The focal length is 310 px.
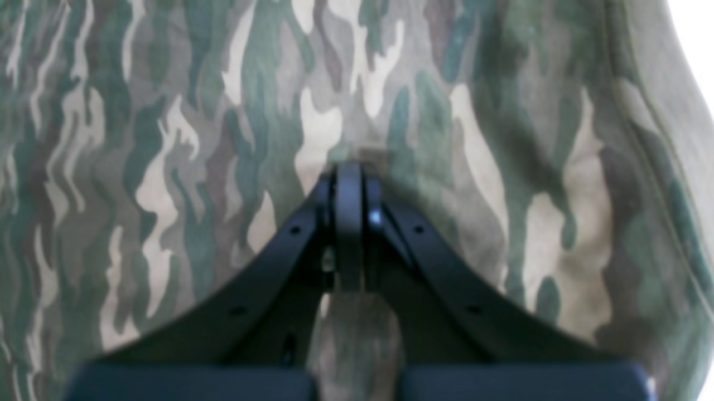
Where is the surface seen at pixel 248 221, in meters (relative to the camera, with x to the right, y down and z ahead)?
(-0.053, 0.010, 0.149)

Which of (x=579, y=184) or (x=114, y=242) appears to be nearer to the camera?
(x=579, y=184)

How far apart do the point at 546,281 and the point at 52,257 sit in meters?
0.249

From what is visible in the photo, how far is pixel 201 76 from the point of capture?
6.07 inches

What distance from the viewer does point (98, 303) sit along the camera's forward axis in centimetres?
16.2

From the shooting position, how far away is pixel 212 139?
0.495 feet

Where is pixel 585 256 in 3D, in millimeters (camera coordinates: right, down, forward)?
(87, 21, 117)

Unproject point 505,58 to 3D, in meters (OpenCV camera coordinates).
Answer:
(0.059, -0.057, 0.121)

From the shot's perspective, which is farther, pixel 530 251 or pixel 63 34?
pixel 63 34

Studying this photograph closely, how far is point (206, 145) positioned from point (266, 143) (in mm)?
32

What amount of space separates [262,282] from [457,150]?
0.310 ft

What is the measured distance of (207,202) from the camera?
5.98 inches

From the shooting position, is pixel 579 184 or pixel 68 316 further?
pixel 68 316

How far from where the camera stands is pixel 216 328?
0.173 ft

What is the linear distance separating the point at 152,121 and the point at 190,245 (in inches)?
2.67

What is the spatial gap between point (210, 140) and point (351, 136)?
0.072 m

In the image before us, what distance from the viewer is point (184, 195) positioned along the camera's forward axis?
15.4 cm

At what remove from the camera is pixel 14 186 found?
173 millimetres

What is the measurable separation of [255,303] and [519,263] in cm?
10.6

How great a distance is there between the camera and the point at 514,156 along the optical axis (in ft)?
0.400

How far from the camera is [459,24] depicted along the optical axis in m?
0.124
